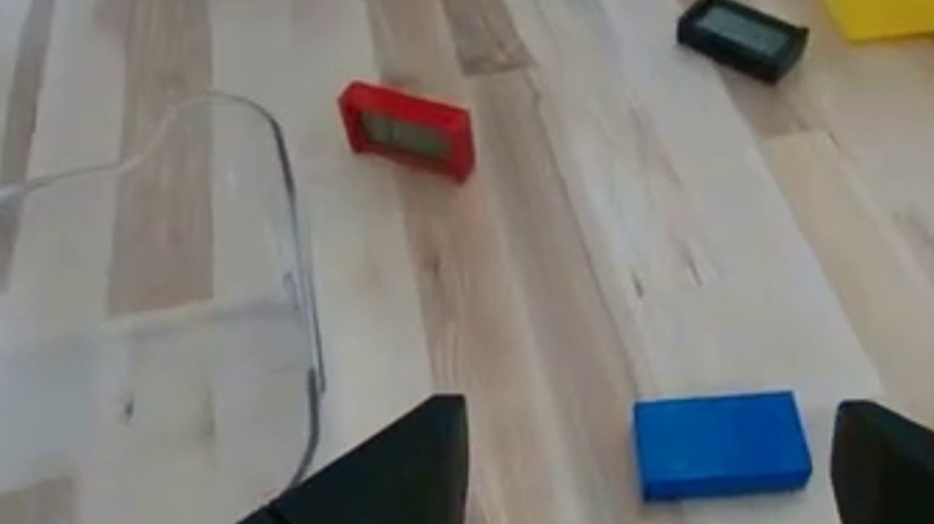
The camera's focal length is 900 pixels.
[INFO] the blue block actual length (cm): 6.2
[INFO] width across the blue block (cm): 3.6
